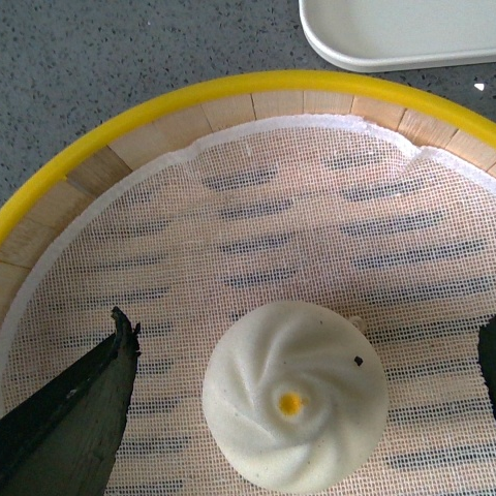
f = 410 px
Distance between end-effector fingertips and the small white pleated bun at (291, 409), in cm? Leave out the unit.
2.2
